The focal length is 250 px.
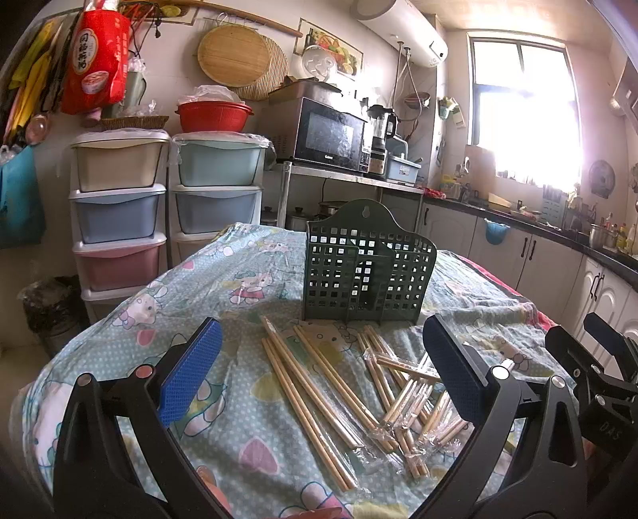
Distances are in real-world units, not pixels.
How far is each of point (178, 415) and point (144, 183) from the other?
2.542 ft

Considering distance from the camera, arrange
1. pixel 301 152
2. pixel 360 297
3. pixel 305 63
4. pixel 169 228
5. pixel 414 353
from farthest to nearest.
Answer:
1. pixel 305 63
2. pixel 301 152
3. pixel 169 228
4. pixel 360 297
5. pixel 414 353

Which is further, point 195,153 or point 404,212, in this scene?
point 404,212

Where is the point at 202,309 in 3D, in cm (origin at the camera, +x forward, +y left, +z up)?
(30.1, 15.6, -7.3)

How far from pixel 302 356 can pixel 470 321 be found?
28.2 centimetres

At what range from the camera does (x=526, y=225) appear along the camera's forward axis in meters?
1.103

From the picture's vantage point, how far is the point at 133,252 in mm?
600

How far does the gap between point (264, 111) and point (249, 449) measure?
1.211 meters

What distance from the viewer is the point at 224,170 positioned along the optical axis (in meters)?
0.740

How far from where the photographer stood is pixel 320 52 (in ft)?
3.570

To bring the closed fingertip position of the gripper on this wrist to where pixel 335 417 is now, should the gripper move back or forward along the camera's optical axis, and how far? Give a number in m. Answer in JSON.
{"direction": "forward", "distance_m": 0.042}

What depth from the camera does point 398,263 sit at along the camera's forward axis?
0.308 metres

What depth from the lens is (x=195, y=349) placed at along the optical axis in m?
0.081

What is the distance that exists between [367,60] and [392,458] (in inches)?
79.94

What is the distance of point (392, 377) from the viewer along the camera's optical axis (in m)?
0.228

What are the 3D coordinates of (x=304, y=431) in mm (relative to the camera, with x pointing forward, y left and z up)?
(156, 11, -137)

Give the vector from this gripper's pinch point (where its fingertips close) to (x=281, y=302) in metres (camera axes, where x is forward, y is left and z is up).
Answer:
(0.220, 0.053, -0.035)

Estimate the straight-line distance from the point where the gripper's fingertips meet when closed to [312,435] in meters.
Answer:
0.105

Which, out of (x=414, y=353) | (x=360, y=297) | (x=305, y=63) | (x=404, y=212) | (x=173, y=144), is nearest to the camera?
(x=414, y=353)

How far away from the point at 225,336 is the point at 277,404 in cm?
11.1

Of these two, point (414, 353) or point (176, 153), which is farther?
point (176, 153)

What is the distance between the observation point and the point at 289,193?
132.4cm

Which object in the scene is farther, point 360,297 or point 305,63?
point 305,63

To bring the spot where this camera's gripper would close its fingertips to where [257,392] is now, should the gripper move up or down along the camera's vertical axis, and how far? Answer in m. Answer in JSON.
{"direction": "down", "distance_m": 0.088}

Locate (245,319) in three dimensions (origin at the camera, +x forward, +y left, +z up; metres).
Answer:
(0.297, 0.092, -0.083)

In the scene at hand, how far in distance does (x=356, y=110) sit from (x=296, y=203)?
0.802 m

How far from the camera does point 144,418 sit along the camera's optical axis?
0.043 meters
